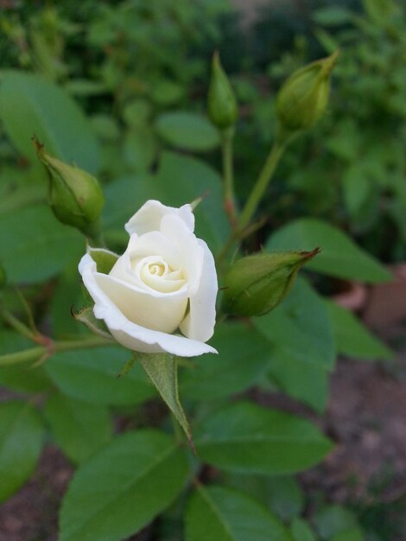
For the rose bloom and the spot at 57,183, whose distance to the camera is larger? Reply in plain English. Of the rose bloom and the spot at 57,183, the one farther from the camera is the spot at 57,183.
Let me know the depth of the outer white petal at 134,330. Reply in plain English. The scene depth at the outer white petal at 134,330 is 233 millimetres.
Judge whether the unopened bud at 262,281 lies more than 160 millimetres away from the camera. Answer yes or no. Yes
Tell me how much more distant the green leaf at 260,440 is than the green rose bud at 72,193. Reply in plain English. The depth gap between the green rose bud at 72,193 and the farther green leaf at 260,440 is 68 millimetres.
Please tell me the depth of the spot at 46,254 as seen from the camera. Reply in plain English. The distance between the lens and the spot at 46,254 is 377 millimetres.
